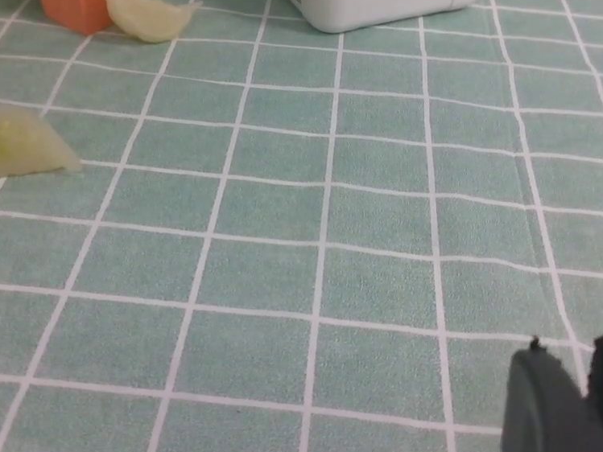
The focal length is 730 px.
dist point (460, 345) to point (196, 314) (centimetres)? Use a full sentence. The segment joining point (460, 345) and point (196, 314) has a length of 10.0 cm.
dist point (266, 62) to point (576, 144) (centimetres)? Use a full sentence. The segment joining point (266, 62) and point (576, 144) has a length of 17.2 cm.
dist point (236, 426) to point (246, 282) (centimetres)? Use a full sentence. The segment joining point (236, 426) and point (246, 282) has a length of 6.6 cm.
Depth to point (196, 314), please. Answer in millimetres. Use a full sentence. From the lens, point (196, 314) is about 277 mm away.
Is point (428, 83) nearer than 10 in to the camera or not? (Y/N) N
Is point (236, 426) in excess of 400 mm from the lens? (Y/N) N
